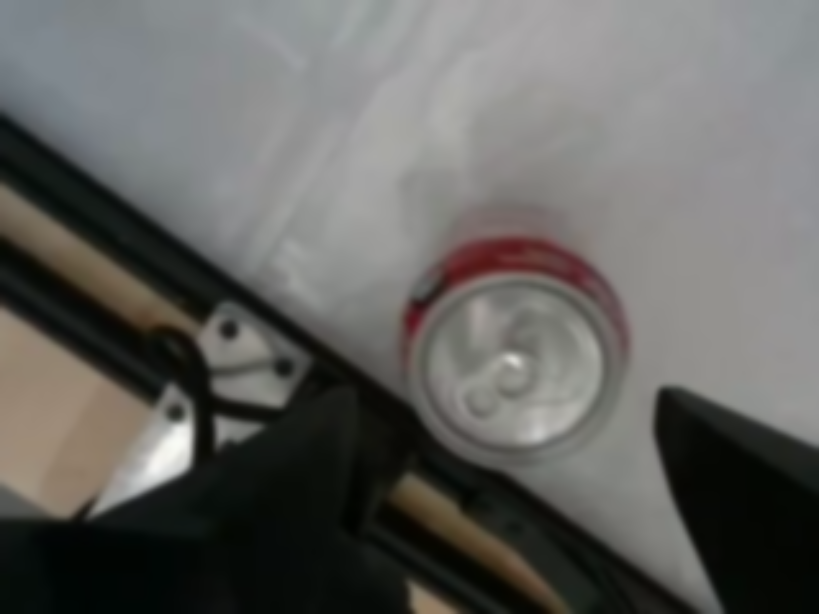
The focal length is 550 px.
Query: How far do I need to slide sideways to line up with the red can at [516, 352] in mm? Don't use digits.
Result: Right: thirteen millimetres
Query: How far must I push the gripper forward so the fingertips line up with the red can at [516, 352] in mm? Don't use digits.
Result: Eighty-six millimetres
